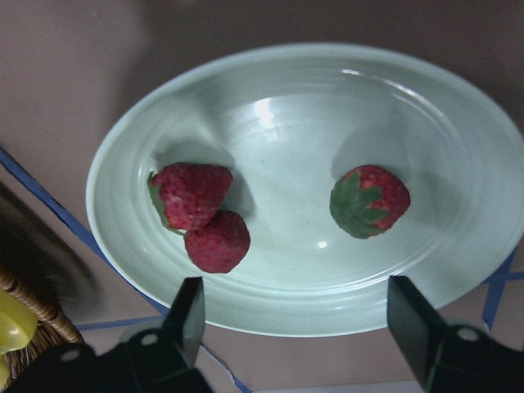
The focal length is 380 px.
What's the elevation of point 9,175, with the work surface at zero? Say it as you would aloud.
Zero centimetres.

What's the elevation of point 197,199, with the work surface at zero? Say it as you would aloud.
Three centimetres.

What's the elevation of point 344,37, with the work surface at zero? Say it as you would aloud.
Zero centimetres.

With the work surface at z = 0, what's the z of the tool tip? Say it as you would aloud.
Five centimetres.

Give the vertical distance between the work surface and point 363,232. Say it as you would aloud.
Three centimetres.

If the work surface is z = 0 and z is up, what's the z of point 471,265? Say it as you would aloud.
Two centimetres.

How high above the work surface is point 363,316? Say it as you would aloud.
Two centimetres.

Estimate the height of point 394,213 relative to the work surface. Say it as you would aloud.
Three centimetres.

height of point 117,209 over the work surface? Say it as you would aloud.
Two centimetres.

